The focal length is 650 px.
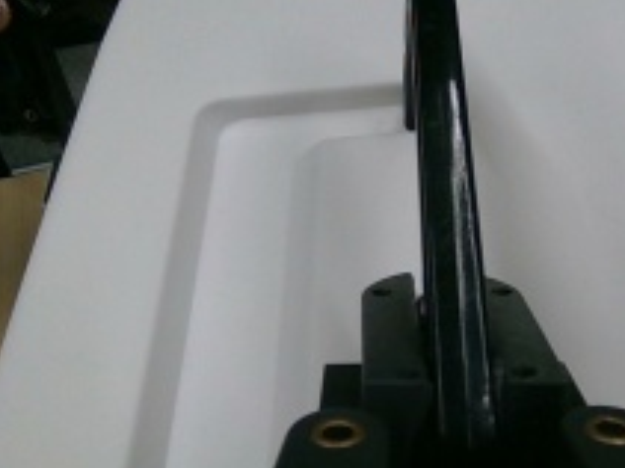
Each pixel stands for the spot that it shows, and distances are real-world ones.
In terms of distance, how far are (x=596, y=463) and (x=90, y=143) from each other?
0.608 ft

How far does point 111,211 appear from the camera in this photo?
192 millimetres

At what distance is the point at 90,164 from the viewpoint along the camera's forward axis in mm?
204

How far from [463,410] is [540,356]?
13 mm

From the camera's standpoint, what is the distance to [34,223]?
463mm

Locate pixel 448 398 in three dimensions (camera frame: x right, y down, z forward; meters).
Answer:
(0.016, 0.019, 0.073)

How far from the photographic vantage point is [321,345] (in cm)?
15.8

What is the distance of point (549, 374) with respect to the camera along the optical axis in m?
0.07

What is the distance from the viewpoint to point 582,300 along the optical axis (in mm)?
146

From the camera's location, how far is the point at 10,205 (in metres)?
0.47

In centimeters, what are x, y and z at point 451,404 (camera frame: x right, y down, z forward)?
(1.6, 2.0, 7.3)

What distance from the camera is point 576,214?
163 mm

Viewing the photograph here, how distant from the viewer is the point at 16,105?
1.037 feet

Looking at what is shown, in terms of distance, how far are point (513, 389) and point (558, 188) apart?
11.1 centimetres

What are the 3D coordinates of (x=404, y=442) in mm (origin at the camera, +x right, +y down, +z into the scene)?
(11, 25, 74)
